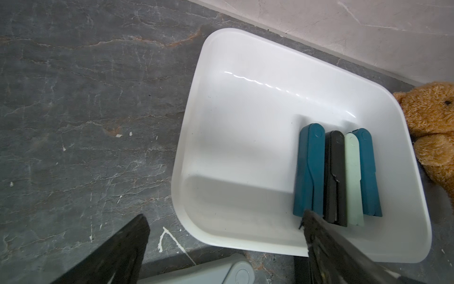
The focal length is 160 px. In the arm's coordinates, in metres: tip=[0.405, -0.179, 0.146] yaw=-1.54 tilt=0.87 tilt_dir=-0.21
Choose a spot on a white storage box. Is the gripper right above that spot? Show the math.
White storage box: pixel (264, 90)
Spot straight below the gripper: (200, 212)
Error right in the picture ~ 0.098 m
Error up in the picture ~ 0.183 m
Picture right, in the arm's axes = (cos(yaw), sin(yaw)) = (cos(-1.54), sin(-1.54)) = (0.031, -1.000)
Picture up, in the arm's axes = (-sin(yaw), cos(yaw)) = (1.000, 0.031)
Move = error right * picture right + error up * picture up = 0.098 * (0.031, -1.000) + 0.183 * (1.000, 0.031) = (0.186, -0.092) m
Target = tip + move = (0.405, -0.179) + (0.186, -0.092) = (0.591, -0.271) m
Distance to move = sqrt(0.186**2 + (-0.092)**2) = 0.208 m
Lined up (within 0.02 m)? 0.208 >= 0.02, so no
